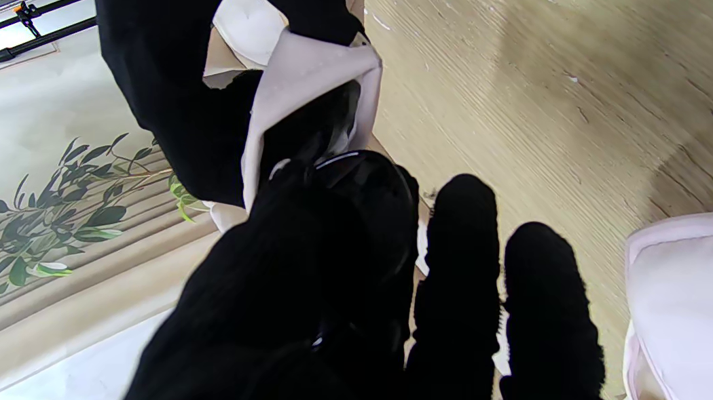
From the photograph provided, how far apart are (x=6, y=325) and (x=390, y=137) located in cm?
57.3

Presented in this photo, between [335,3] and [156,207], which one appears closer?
[335,3]

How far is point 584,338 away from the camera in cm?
10.2

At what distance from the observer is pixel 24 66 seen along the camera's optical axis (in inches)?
28.60

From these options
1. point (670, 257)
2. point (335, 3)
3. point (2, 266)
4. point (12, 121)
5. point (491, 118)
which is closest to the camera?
point (335, 3)

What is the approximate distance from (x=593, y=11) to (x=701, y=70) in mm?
67

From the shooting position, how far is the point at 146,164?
600 mm

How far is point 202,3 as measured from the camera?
128mm

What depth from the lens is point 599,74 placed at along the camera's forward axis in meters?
0.237

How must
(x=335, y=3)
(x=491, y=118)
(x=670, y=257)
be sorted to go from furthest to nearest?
(x=491, y=118), (x=670, y=257), (x=335, y=3)

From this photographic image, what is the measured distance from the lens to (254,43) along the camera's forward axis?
0.935 meters

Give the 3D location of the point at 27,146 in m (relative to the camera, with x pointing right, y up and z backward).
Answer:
(-0.555, 0.091, -0.611)

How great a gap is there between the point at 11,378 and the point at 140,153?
34.7 centimetres

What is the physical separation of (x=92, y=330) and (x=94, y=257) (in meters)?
0.101

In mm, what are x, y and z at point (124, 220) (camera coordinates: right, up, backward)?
(-344, -31, -543)

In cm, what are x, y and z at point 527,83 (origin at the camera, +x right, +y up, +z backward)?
(13.5, 9.2, -29.5)

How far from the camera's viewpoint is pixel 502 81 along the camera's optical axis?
0.317m

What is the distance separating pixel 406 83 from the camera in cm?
47.3

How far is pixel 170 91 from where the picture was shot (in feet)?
0.460

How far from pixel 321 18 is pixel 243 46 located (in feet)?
2.986

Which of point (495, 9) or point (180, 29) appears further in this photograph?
point (495, 9)

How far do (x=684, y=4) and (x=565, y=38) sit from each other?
0.070 m

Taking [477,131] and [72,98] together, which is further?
[72,98]
